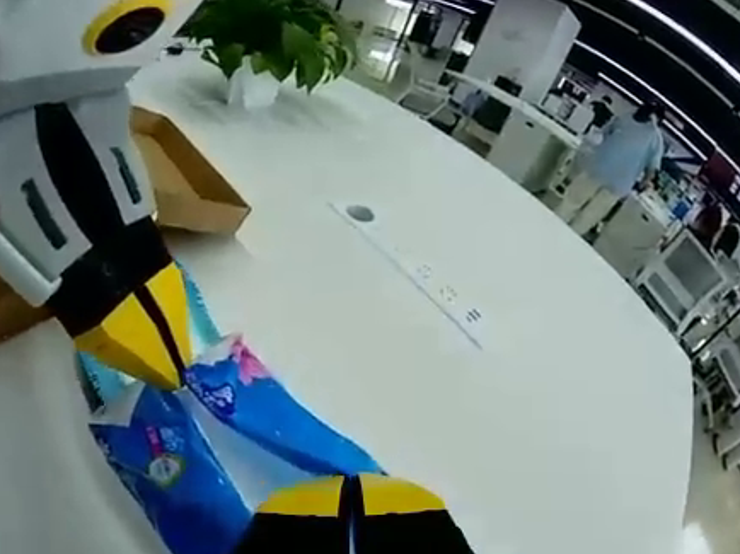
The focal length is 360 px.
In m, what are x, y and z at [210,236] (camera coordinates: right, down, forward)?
(-0.182, -0.051, 0.383)

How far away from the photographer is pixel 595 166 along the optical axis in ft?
6.829

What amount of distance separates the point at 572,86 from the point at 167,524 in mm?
6848

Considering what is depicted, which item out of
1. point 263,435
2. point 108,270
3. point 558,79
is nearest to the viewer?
point 108,270

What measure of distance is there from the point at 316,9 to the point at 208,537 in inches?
31.13

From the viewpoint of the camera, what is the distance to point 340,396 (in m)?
0.294

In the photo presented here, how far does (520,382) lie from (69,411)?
0.452 metres

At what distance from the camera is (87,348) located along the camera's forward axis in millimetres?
94

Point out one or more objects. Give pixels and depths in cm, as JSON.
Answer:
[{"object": "blue pack", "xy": [171, 478], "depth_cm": 10.6}, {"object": "socket strip", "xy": [422, 277], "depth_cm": 44.8}, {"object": "brown cardboard shoe box", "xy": [193, 174], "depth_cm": 41.6}, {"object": "potted plant", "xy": [265, 34], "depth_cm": 56.3}]

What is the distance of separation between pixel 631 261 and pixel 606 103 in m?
4.329

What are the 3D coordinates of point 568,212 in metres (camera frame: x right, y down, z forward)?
(1.474, -0.516, 2.361)

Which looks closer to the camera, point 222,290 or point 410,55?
point 222,290

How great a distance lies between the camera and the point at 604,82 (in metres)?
4.546

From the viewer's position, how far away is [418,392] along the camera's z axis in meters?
0.323

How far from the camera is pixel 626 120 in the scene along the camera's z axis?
180.9cm

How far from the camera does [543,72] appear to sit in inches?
166.79

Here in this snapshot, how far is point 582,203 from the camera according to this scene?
7.468ft

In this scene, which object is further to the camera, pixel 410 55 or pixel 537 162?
pixel 410 55
